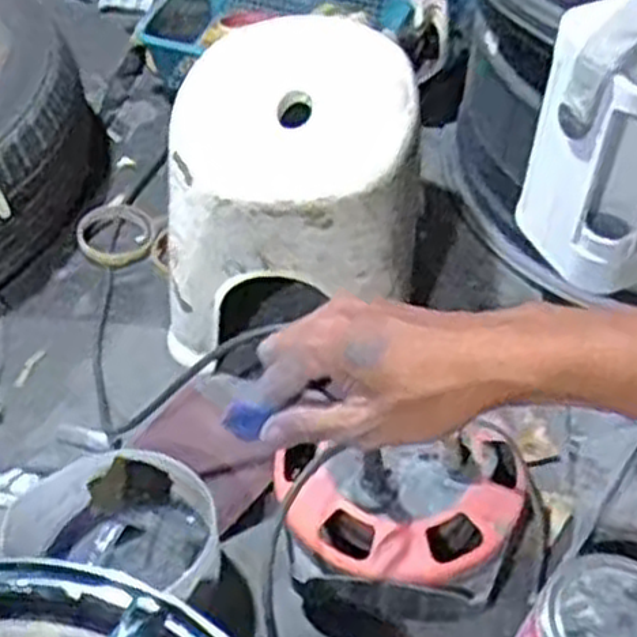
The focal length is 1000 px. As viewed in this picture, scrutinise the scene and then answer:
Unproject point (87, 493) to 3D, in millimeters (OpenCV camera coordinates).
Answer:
(-196, 149, 844)

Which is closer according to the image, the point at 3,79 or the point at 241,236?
the point at 241,236

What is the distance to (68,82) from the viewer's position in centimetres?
106.7

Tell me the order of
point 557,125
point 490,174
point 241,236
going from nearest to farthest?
1. point 557,125
2. point 241,236
3. point 490,174

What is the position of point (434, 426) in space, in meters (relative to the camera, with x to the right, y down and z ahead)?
(0.055, 0.052, 0.482)

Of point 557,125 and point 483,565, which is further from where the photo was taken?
point 483,565

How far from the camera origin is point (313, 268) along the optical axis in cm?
87.4

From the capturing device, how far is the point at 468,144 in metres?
1.096

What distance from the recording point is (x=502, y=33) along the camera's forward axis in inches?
37.73

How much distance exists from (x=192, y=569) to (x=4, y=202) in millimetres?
430

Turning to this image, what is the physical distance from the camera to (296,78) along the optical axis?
0.941 meters

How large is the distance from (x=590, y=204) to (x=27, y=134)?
602mm

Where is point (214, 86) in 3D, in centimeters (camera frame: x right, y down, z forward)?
(-9.7, -21.7, 93.2)

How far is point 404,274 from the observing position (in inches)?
36.19

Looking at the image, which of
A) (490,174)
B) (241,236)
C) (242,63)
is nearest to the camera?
(241,236)

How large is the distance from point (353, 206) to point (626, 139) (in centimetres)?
29.4

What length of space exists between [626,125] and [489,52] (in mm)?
462

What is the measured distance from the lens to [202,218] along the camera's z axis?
0.864 metres

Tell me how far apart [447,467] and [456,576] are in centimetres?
8.3

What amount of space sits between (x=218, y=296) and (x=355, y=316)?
1.403 ft

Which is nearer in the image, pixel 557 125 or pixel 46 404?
pixel 557 125

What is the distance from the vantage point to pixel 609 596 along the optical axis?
0.707 metres

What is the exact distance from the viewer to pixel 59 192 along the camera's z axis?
106.6 cm
